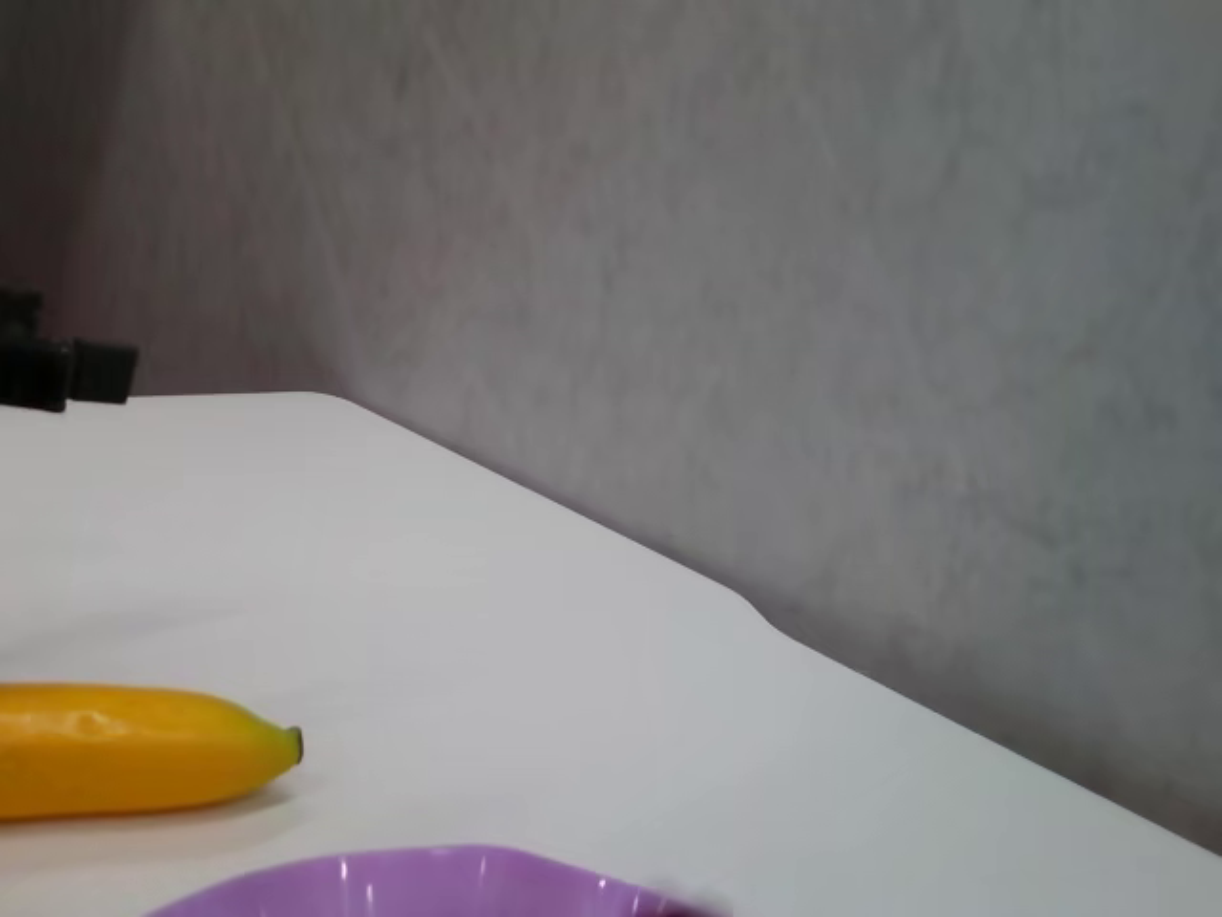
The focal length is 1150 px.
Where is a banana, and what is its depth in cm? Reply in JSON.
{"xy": [86, 749], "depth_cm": 36.7}
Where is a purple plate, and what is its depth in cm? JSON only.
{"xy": [426, 879], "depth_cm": 35.6}
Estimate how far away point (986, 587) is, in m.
0.597
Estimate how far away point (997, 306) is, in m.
0.577
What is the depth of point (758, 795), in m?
0.485
